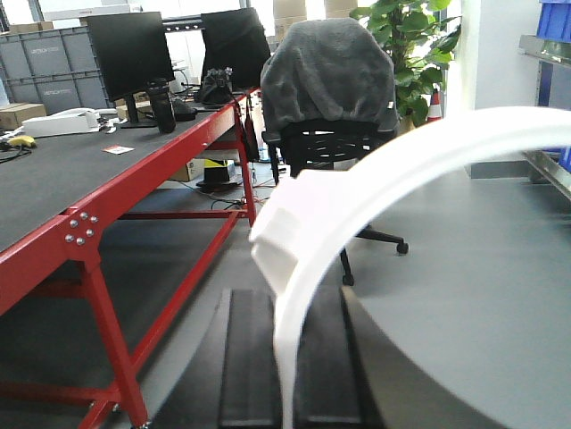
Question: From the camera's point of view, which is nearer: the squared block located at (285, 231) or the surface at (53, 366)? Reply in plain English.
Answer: It looks like the squared block located at (285, 231) is nearer.

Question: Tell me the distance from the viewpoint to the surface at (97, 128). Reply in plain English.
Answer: Maybe 6.4 feet.

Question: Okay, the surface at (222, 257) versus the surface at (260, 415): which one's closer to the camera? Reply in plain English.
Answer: Pretty sure it's the surface at (260, 415).

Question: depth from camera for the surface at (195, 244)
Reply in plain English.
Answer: I'd say 8.1 feet.

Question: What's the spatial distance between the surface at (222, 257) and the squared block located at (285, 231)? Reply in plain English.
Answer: About 7.3 feet.

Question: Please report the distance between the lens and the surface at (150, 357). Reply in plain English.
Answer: Somewhere near 5.5 feet.

